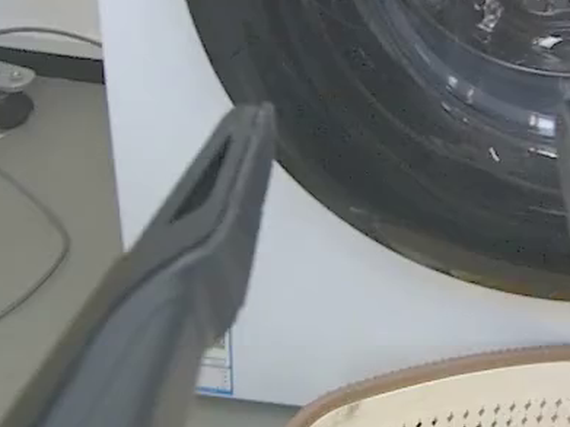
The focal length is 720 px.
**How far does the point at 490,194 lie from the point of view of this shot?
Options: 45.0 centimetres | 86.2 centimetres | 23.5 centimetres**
45.0 centimetres

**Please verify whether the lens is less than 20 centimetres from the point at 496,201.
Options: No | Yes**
No

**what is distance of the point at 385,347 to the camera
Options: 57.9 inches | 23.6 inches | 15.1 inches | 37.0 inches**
23.6 inches

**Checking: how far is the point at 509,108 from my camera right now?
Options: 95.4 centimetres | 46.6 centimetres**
46.6 centimetres

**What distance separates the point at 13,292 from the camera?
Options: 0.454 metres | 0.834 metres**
0.834 metres

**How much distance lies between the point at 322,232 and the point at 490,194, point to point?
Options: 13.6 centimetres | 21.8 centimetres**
13.6 centimetres

